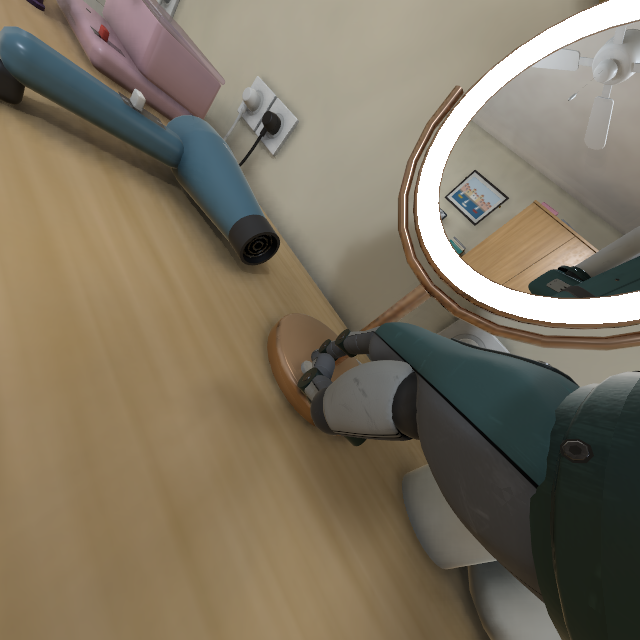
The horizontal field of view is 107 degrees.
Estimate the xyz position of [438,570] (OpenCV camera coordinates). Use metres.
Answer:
(0.107, 0.226, 0.213)

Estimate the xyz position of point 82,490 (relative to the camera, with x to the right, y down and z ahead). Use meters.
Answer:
(-0.097, 0.069, 0.096)

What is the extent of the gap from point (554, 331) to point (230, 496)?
0.41 m

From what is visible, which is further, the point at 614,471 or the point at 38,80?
the point at 38,80

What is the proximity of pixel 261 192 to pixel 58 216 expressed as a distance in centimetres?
44.0

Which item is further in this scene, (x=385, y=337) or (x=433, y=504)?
(x=433, y=504)

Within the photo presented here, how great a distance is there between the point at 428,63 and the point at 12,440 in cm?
60.5

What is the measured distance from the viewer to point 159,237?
0.22 meters

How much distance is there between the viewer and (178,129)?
0.28 metres

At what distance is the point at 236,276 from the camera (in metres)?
0.28

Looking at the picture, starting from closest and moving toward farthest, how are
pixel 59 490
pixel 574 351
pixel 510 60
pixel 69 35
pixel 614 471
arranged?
1. pixel 614 471
2. pixel 59 490
3. pixel 510 60
4. pixel 574 351
5. pixel 69 35

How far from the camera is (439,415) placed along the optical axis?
6.2 cm

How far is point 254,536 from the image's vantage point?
0.421 feet

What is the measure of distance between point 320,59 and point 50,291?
611 mm

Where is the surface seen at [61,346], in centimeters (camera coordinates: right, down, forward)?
(-13.2, 1.4, 12.0)

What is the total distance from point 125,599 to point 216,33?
987mm

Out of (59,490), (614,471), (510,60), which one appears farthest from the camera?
(510,60)

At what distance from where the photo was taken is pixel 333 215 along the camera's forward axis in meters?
0.46

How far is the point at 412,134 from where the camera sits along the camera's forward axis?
15.19 inches

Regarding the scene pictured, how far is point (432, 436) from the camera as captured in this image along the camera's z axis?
64 millimetres

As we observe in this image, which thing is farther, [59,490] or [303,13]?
[303,13]

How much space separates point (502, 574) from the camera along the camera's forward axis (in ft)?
0.66

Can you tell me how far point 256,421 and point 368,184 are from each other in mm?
426
